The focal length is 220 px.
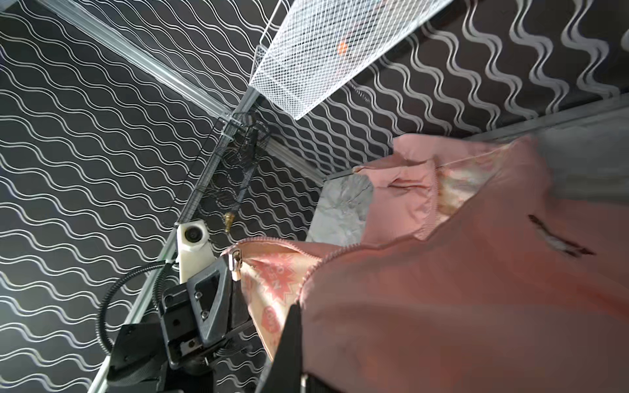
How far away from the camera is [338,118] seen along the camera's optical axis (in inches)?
23.68

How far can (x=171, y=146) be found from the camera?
2.185ft

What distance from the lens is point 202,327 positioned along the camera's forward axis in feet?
0.690

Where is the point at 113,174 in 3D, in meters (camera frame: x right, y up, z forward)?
(-0.505, 0.042, 0.586)

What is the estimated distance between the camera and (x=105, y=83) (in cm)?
60.2

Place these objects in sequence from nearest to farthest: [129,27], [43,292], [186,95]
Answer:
[43,292] < [129,27] < [186,95]

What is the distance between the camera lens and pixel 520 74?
13.67 inches

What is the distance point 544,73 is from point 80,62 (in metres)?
0.998

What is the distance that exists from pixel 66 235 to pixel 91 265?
8.7 centimetres

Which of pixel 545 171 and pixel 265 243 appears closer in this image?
pixel 265 243

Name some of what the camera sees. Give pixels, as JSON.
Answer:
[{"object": "pink starburst", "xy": [276, 272]}]

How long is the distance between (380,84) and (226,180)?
21.01 inches

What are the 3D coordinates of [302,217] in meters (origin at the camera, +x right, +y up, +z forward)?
(-0.004, -0.099, 0.877)

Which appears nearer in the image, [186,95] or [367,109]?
[367,109]

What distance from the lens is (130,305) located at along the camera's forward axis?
1.877 ft

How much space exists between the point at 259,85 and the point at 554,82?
0.461 metres

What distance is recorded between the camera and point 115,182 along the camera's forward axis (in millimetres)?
586

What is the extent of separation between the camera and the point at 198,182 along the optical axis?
682 millimetres
